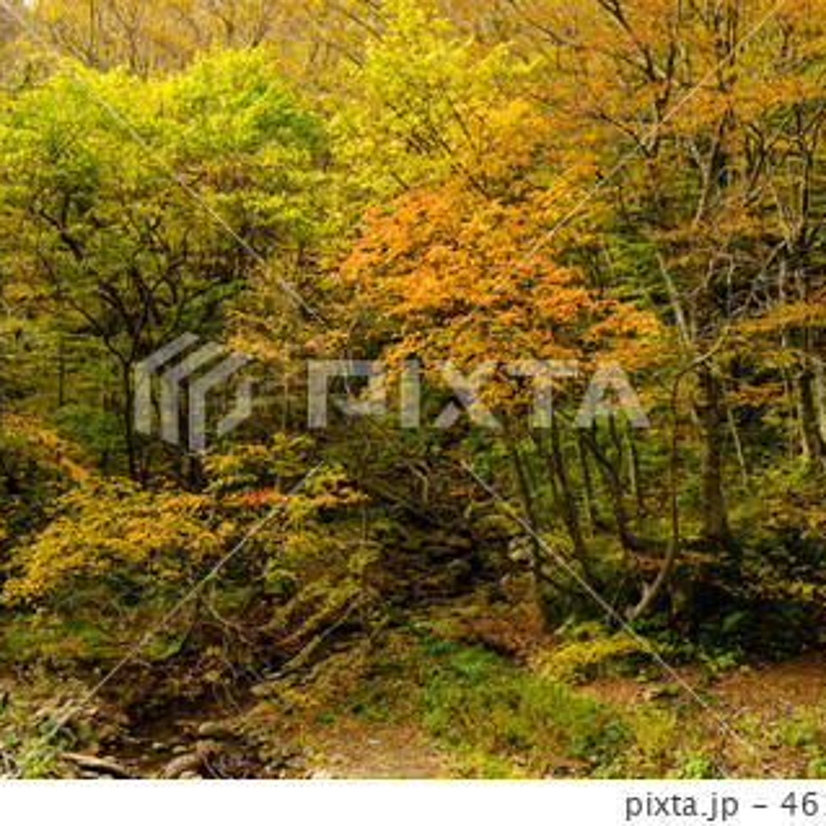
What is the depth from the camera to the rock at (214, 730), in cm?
685.5
